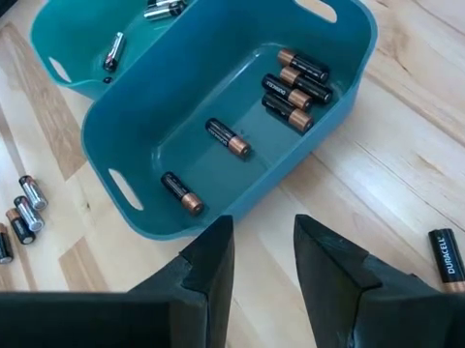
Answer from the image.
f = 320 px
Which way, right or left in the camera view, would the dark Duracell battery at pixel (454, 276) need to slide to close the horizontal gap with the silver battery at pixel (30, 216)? Left.
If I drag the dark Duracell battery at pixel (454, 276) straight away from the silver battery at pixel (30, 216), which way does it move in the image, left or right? Right.
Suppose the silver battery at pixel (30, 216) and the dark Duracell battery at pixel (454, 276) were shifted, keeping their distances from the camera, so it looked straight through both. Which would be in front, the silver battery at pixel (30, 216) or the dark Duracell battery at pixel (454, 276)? The dark Duracell battery.
